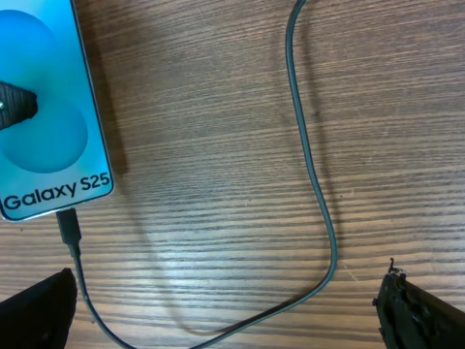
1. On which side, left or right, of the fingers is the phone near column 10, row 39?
left
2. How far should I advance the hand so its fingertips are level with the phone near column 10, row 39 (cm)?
12.2
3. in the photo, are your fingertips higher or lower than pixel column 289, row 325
higher
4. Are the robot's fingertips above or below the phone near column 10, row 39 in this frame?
below
